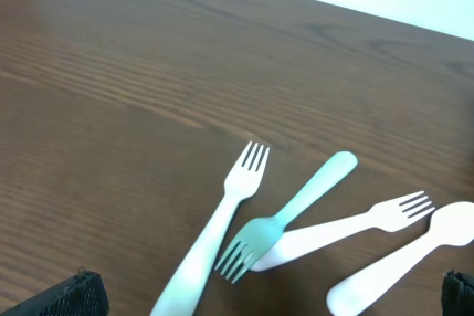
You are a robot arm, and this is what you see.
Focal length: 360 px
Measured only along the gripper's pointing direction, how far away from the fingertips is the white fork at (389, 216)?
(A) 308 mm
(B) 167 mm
B
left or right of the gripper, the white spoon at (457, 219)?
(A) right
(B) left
A
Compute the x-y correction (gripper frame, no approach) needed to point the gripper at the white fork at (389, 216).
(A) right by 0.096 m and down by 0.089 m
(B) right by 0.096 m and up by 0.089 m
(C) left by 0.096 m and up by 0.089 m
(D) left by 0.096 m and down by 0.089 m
A
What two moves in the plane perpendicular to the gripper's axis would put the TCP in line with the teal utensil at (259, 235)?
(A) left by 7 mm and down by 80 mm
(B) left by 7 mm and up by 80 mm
A
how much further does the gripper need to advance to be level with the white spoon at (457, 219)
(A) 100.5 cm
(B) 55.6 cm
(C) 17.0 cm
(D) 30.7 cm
C
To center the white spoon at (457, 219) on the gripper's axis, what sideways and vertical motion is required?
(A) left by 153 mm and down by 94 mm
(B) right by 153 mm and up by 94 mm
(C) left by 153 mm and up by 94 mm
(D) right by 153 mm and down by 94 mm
D
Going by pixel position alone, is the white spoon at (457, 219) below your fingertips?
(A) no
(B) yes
A
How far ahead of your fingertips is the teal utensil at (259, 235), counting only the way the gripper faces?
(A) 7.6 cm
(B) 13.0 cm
B
